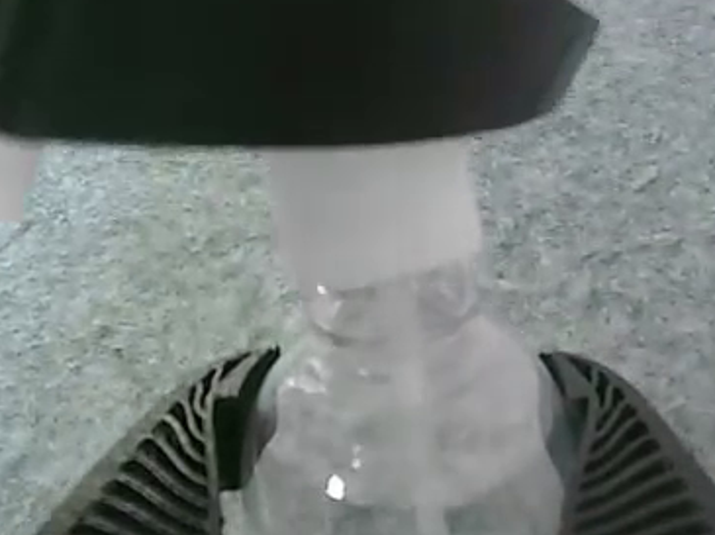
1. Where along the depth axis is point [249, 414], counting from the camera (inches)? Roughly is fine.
4
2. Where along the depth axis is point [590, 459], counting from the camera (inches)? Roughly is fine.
4
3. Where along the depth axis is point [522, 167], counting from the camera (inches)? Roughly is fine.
13
